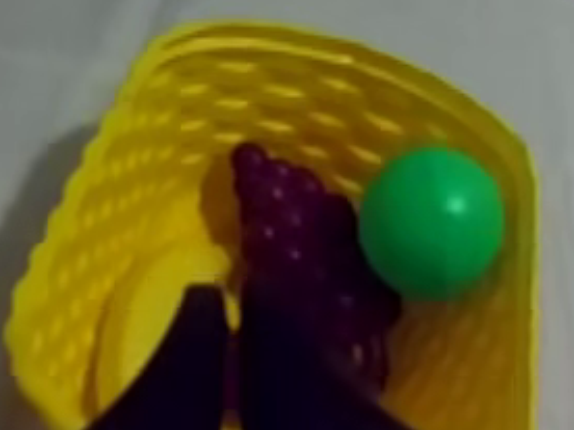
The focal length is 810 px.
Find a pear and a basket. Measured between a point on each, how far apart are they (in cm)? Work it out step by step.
Pear: at (433, 221), depth ≈ 33.4 cm
Basket: at (138, 190), depth ≈ 38.4 cm
Offset across the image ≈ 13.1 cm
Depth offset = 38.4 - 33.4 = 5.0 cm
Straight-line distance = sqrt(offset across the image^2 + depth offset^2) = sqrt(13.1^2 + 5.0^2) = 14.0 cm
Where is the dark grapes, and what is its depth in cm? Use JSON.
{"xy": [290, 231], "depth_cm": 37.5}
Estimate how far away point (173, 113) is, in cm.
39.0
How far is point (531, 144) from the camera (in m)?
0.495
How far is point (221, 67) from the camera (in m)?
0.389
